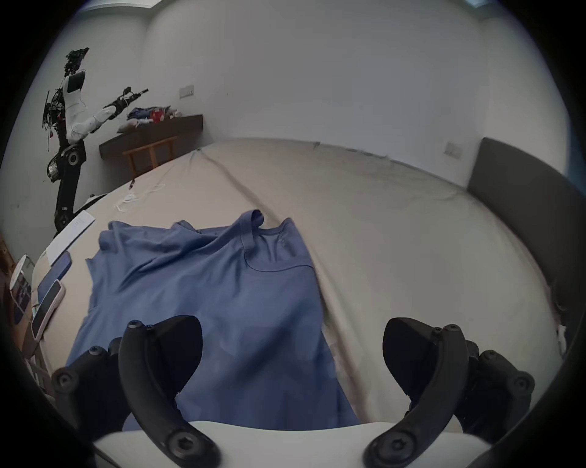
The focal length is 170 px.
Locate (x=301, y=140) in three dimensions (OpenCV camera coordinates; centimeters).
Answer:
(5.7, -65.9, 110.2)

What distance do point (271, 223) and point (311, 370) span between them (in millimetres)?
237

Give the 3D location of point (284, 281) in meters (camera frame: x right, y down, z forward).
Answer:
(-0.010, 0.052, 0.188)

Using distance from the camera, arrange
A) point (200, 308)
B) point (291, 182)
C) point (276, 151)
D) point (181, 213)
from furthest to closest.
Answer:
point (276, 151), point (291, 182), point (181, 213), point (200, 308)

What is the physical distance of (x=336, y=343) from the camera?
150 mm

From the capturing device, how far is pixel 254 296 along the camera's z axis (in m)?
0.172

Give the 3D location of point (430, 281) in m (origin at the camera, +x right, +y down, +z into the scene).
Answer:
(0.221, 0.076, 0.216)

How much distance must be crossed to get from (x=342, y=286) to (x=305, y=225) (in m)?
0.135

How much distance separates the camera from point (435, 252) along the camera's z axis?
0.900ft

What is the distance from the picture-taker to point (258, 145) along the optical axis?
901 mm

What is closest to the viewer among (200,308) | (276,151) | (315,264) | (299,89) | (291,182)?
(200,308)

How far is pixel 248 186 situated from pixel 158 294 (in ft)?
1.116

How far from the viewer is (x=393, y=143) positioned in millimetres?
954

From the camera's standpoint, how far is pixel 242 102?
3.270ft

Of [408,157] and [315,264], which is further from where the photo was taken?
[408,157]

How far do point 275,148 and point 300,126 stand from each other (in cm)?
38.6

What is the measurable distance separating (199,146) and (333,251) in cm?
157.7

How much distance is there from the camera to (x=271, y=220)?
12.39 inches

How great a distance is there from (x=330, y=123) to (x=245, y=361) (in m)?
1.257

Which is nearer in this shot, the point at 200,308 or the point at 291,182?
the point at 200,308

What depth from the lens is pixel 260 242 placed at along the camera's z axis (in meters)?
0.244

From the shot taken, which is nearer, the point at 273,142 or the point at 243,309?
the point at 243,309

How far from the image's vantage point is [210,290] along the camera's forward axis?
0.177 meters
